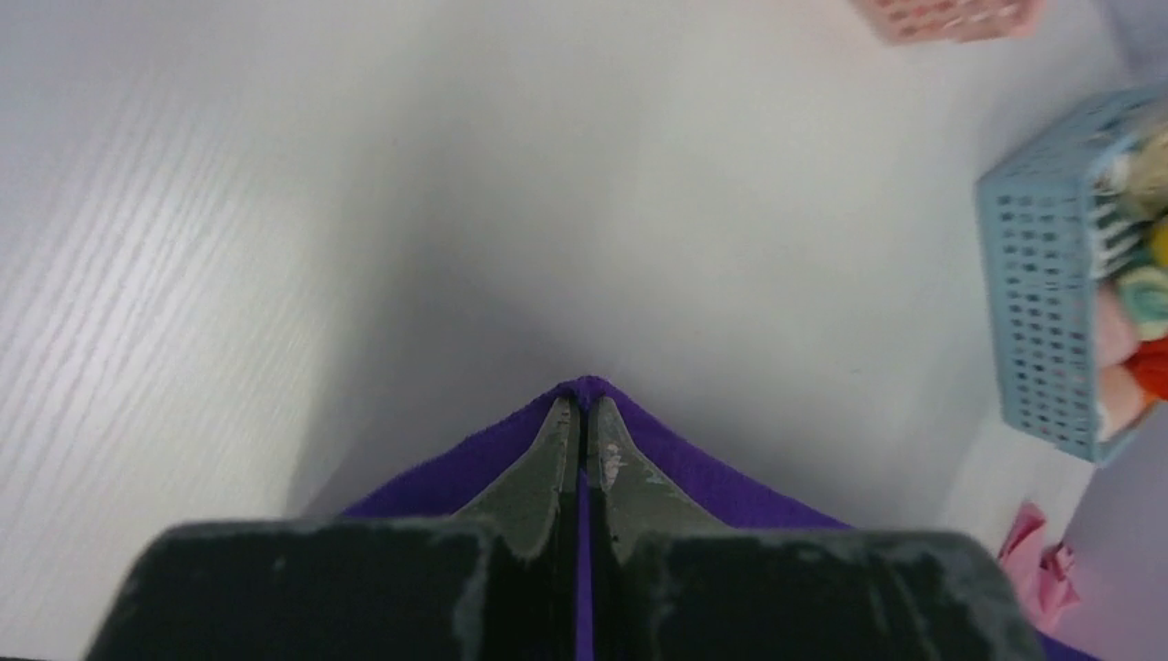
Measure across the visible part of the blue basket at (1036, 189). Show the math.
True size ~ 30.0 cm
Edges: (1045, 439), (1073, 111)
Apparent size = sqrt((1073 - 1045)**2 + (439 - 111)**2) = 329 px
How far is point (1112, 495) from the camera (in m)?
0.755
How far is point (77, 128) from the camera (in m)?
0.225
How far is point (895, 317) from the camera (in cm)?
48.1
